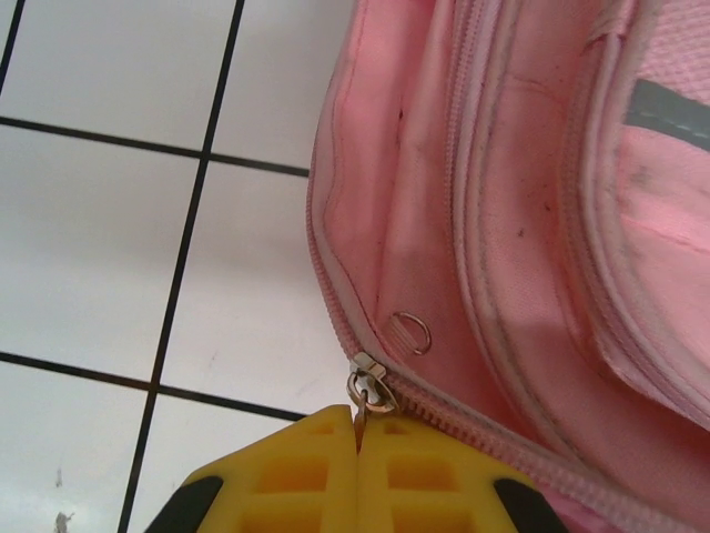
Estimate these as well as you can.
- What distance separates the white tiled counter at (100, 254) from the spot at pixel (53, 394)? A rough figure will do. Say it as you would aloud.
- Six centimetres.
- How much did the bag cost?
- The photo doesn't show what the bag cost, so I can't tell.
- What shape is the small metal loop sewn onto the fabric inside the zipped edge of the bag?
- D-shaped
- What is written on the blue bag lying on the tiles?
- The bag is pink, not blue, and no writing can be seen on it.
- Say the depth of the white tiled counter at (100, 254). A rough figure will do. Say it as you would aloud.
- Nineteen centimetres.
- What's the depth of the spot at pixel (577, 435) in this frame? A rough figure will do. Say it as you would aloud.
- Fourteen centimetres.
